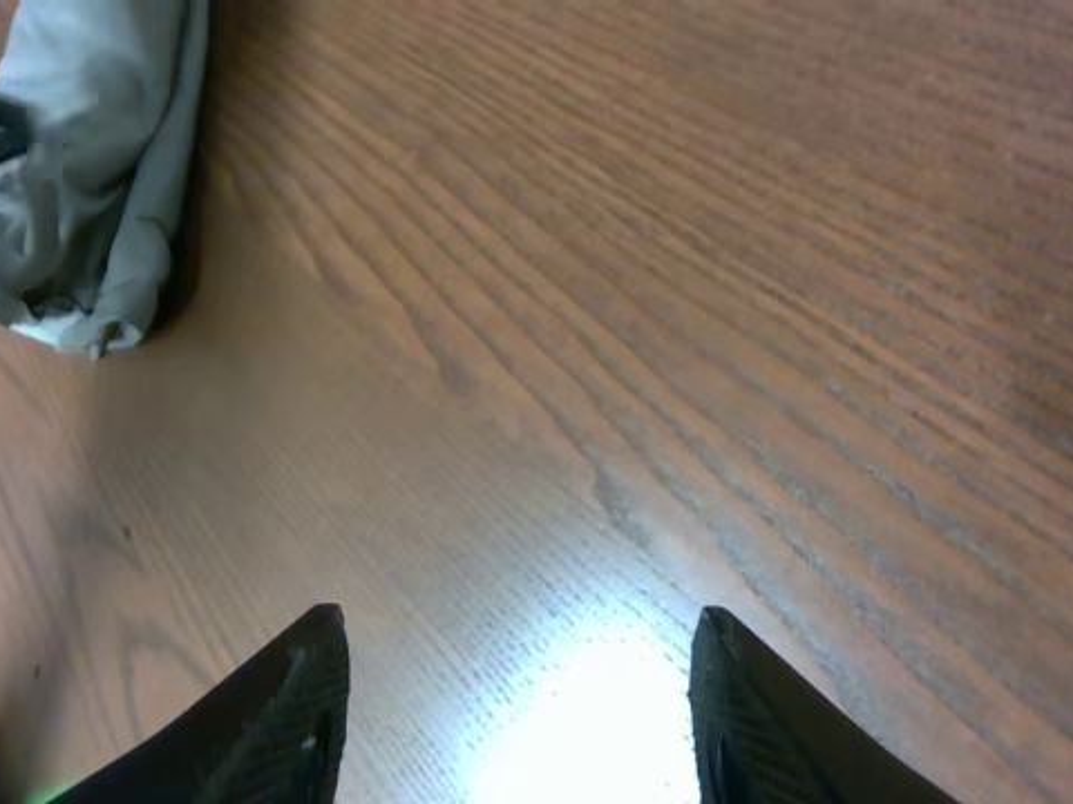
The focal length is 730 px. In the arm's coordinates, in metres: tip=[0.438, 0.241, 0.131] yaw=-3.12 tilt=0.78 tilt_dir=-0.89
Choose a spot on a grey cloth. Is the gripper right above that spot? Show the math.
Grey cloth: pixel (43, 244)
Where the gripper would land: (769, 584)
Error right in the image ≈ -0.338 m
Error up in the image ≈ 0.154 m
Image right, in the arm's axes = (cos(yaw), sin(yaw)) = (cos(-3.12), sin(-3.12)) = (-1.000, -0.022)
Image up, in the arm's axes = (-sin(yaw), cos(yaw)) = (0.022, -1.000)
Move = error right × image right + error up × image up = -0.338 × (-1.000, -0.022) + 0.154 × (0.022, -1.000) = (0.341, -0.147) m
Target = tip + move = (0.438, 0.241) + (0.341, -0.147) = (0.779, 0.094) m
Distance to move = √(0.341² + (-0.147)²) = 0.371 m
Lined up (within 0.02 m)? 0.371 ≥ 0.02, so no
